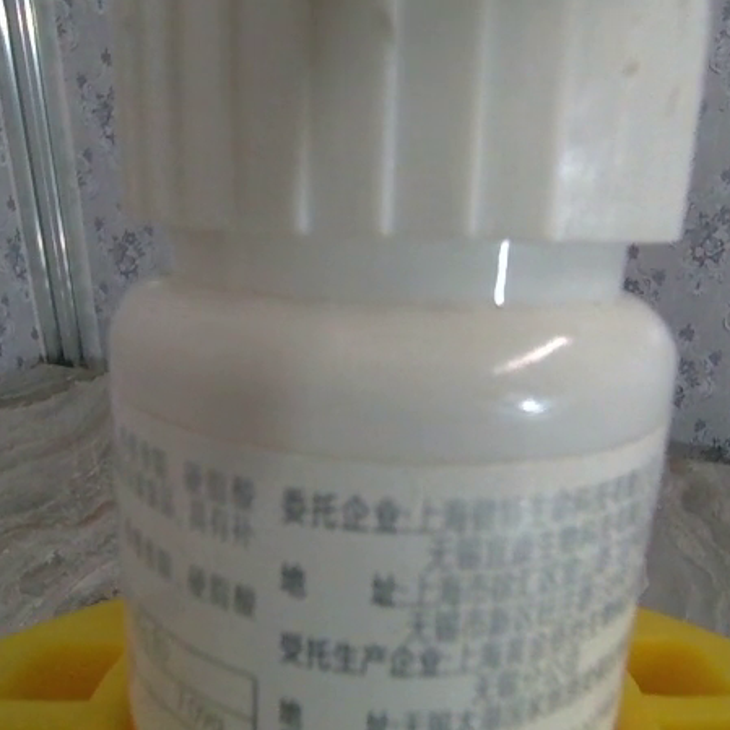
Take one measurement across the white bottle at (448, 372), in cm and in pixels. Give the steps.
Actual size ≈ 4.7 cm
Opposite edges: (109, 372), (675, 372)
Size in pixels = 675 - 109 = 566 px
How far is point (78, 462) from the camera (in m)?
0.468
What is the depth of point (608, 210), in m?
0.048
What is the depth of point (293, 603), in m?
0.046
